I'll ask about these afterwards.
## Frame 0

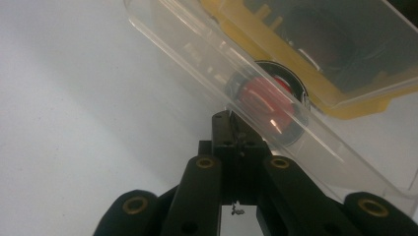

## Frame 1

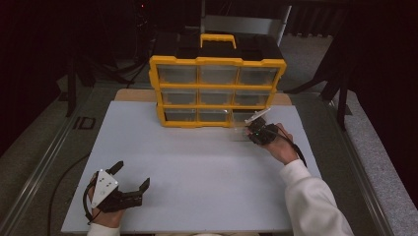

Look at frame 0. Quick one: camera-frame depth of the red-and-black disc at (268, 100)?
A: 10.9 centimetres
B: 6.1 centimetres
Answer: A
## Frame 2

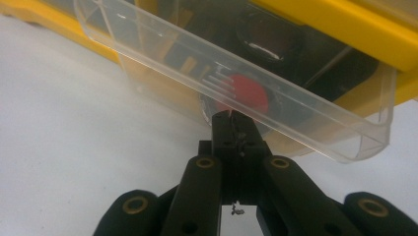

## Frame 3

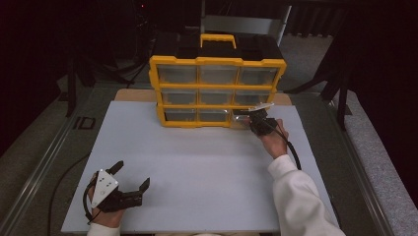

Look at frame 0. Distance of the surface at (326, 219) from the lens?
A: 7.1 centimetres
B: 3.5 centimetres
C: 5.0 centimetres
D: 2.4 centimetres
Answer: C
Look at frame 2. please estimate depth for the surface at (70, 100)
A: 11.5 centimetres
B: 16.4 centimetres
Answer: B
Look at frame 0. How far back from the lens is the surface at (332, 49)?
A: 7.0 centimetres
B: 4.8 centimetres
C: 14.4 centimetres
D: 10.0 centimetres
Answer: C
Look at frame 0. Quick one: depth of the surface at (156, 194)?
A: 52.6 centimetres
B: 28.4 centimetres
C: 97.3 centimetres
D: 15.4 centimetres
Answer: D
